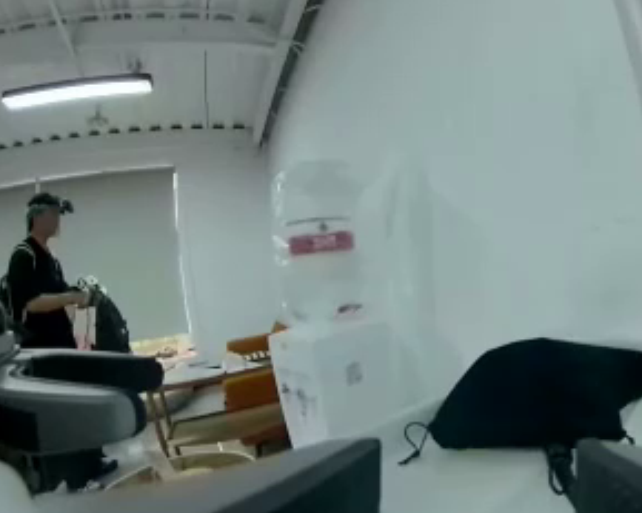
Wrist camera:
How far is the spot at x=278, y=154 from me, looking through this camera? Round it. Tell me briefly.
Its depth is about 333 cm.
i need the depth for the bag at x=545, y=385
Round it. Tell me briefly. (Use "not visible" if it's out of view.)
Around 30 cm.
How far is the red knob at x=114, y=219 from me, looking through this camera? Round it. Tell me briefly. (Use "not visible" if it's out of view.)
not visible
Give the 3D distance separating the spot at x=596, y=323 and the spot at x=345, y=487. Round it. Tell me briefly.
Close to 57 cm.
